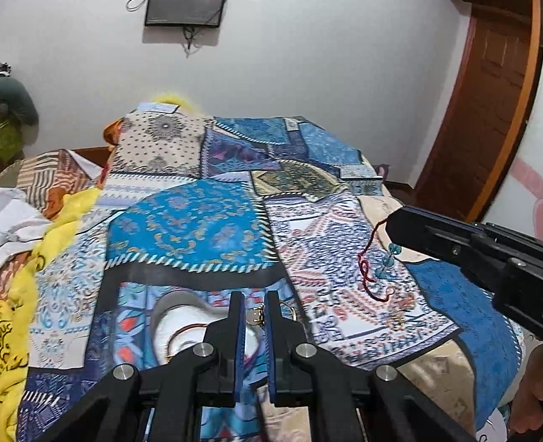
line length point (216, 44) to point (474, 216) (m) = 1.653
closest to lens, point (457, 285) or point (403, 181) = point (457, 285)
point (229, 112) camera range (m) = 1.462
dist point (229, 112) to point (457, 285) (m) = 1.469
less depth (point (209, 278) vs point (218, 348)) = point (218, 348)
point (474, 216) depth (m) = 1.050
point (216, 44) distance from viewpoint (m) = 1.177
